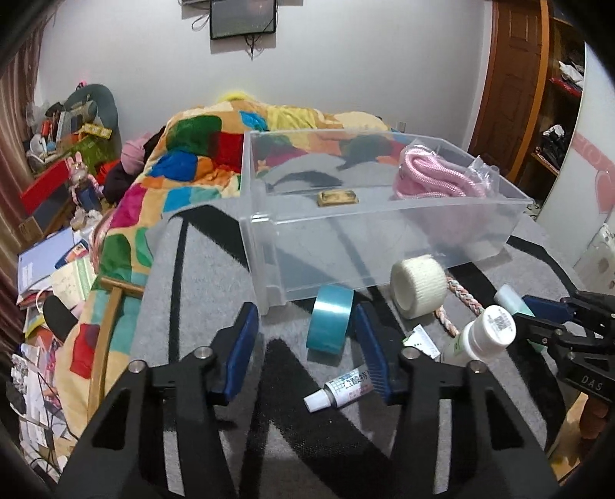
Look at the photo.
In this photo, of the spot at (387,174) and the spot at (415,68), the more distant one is the spot at (415,68).
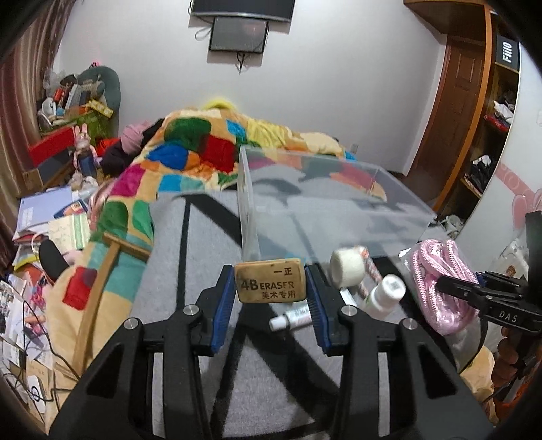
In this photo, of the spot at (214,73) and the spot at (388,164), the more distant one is the spot at (388,164).
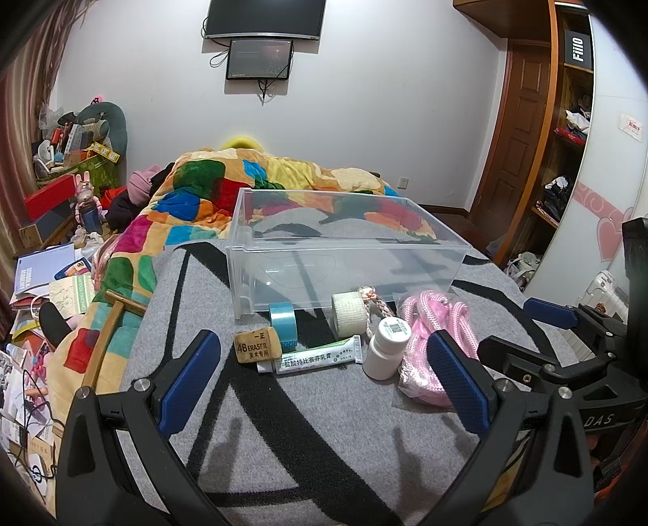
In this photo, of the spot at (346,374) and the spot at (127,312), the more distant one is the spot at (127,312).
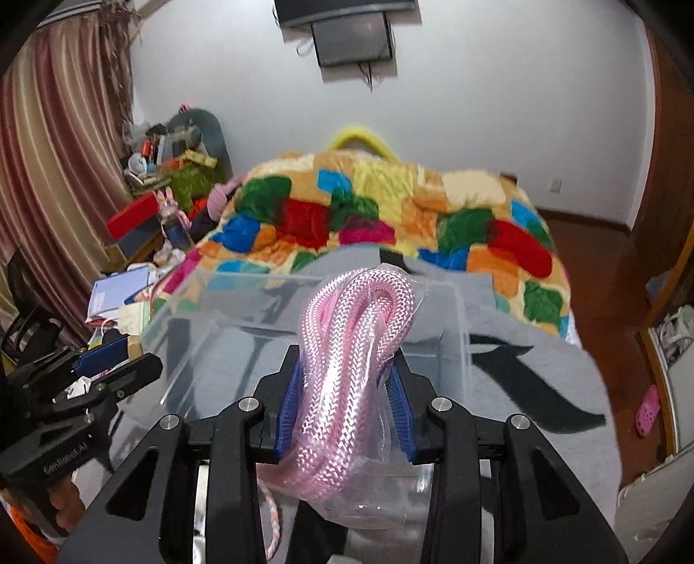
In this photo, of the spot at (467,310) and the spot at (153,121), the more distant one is the spot at (153,121).
